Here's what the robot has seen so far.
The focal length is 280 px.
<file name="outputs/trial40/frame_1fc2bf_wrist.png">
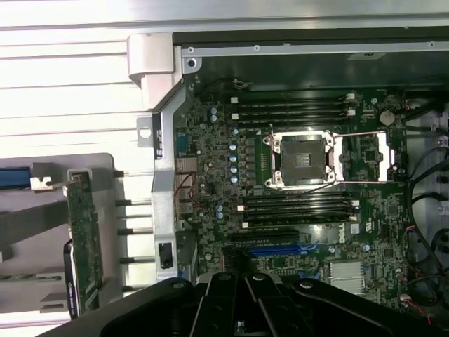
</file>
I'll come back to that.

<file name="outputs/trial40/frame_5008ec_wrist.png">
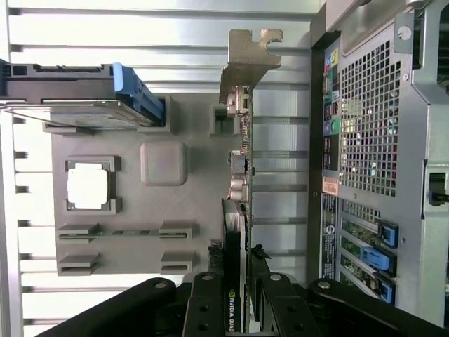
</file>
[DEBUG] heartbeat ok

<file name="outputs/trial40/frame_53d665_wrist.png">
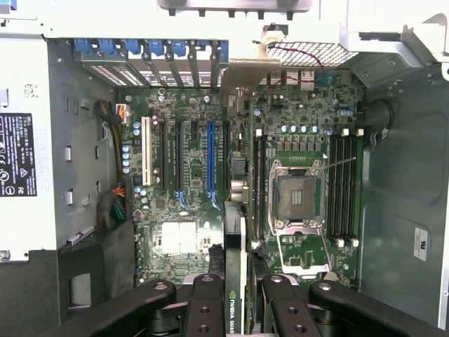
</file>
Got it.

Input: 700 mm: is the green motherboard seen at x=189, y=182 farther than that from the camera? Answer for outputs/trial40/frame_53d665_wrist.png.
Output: no
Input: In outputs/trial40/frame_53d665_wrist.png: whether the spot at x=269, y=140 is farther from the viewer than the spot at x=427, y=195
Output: yes
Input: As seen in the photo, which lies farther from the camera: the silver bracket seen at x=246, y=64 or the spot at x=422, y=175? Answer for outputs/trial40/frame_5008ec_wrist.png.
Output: The spot at x=422, y=175, by depth.
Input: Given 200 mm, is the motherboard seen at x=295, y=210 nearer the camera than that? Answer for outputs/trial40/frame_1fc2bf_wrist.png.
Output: no
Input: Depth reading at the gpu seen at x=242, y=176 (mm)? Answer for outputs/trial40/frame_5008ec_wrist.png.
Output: 158 mm.
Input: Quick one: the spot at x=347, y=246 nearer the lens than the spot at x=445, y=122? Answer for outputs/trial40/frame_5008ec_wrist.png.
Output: no
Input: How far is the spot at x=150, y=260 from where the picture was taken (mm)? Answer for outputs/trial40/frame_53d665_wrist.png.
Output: Estimated at 369 mm.
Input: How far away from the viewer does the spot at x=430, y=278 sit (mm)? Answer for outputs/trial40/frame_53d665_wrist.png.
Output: Around 250 mm.
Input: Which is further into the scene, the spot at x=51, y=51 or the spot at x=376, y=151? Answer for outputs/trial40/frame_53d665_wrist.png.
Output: The more distant is the spot at x=376, y=151.
